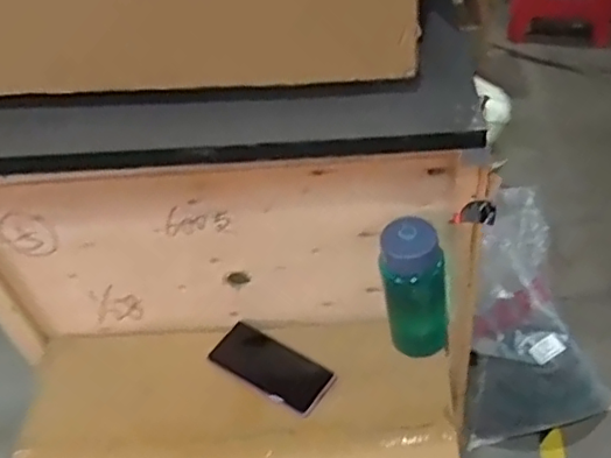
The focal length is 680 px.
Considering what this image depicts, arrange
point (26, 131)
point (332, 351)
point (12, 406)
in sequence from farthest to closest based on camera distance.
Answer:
point (12, 406), point (332, 351), point (26, 131)

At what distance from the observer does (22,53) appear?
758 mm

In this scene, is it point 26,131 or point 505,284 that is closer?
point 26,131

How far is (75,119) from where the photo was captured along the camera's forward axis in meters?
0.80

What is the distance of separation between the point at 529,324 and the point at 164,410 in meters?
0.78

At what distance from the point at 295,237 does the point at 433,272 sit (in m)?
0.18

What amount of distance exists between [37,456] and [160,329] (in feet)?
0.75

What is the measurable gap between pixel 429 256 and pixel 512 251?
1.999 ft

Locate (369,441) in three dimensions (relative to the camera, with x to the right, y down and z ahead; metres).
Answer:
(0.083, 0.278, 0.869)

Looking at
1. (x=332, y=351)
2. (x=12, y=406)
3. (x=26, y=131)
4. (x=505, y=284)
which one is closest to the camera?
(x=26, y=131)

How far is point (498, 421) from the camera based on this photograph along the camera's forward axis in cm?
137.8

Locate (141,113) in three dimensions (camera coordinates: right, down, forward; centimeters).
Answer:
(-17.4, -12.4, 79.3)

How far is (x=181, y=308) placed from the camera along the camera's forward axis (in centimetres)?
97.8

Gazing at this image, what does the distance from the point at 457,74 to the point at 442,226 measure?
0.18 metres

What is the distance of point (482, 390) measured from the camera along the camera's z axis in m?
1.42

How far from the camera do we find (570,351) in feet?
4.23

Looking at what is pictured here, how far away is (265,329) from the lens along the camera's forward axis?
3.229ft

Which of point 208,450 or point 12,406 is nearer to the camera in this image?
point 208,450

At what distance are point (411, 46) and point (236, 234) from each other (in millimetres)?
322

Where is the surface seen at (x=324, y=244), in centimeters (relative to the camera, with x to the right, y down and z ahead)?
(2.7, 2.0, 88.9)

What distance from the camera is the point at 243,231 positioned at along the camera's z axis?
874 mm

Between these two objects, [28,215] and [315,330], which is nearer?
[28,215]

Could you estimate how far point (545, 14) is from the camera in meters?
2.70
